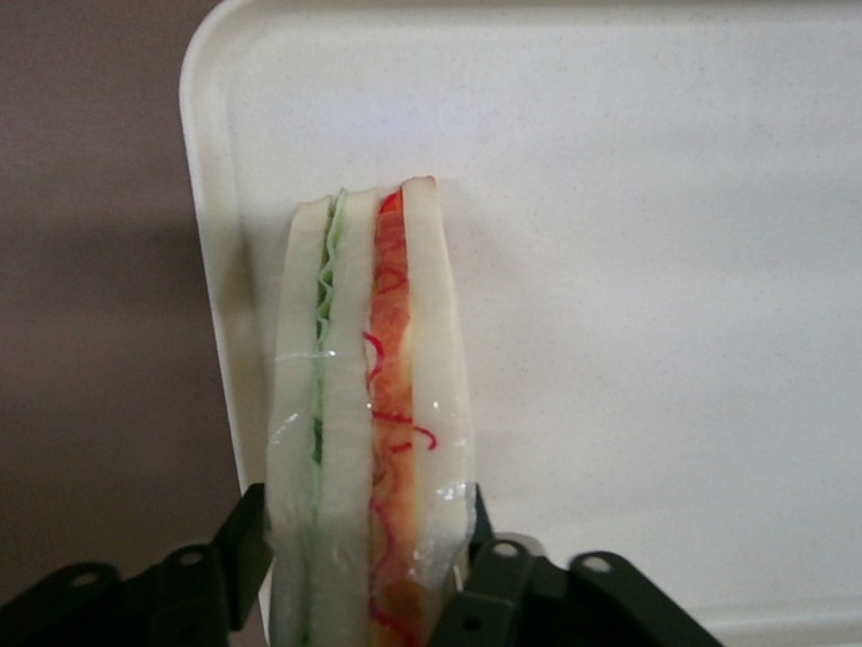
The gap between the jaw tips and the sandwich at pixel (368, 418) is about 5 centimeters.
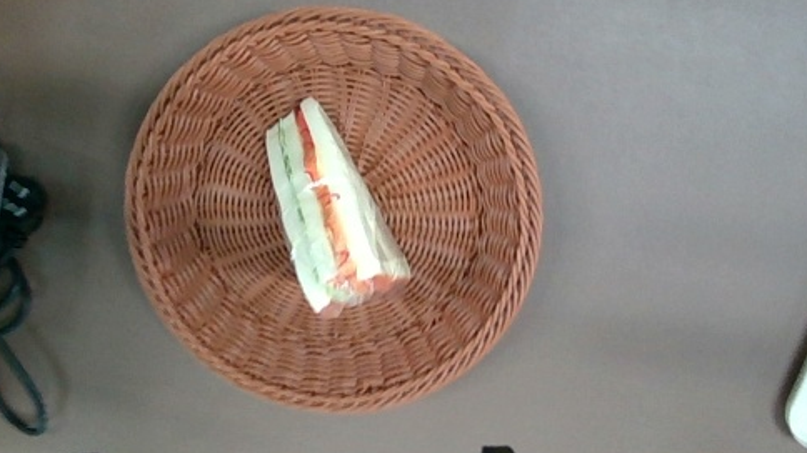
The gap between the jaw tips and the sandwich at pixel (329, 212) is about 25 centimeters.
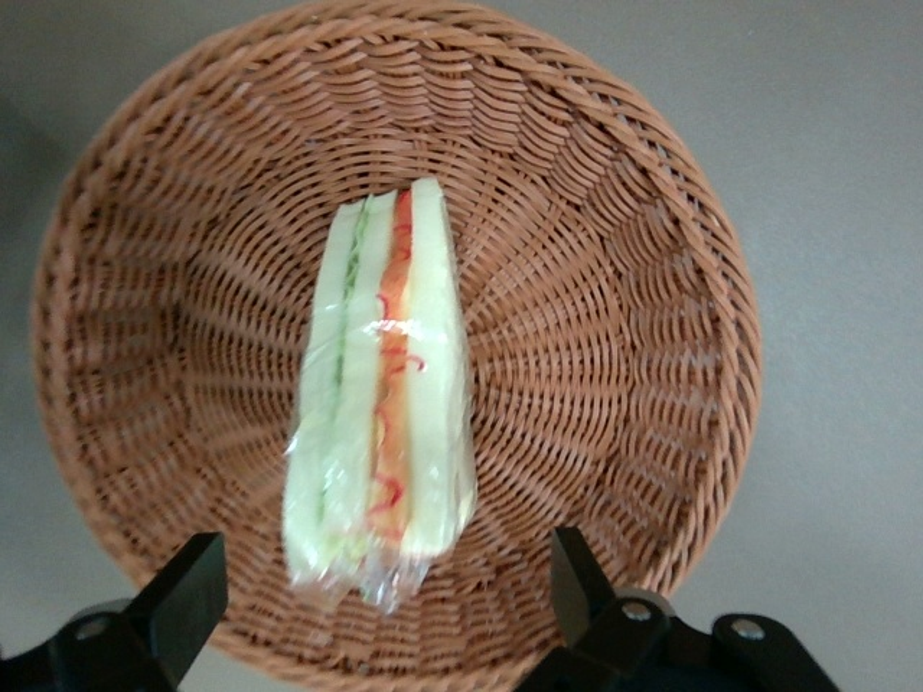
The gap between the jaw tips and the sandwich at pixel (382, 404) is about 4 centimeters.
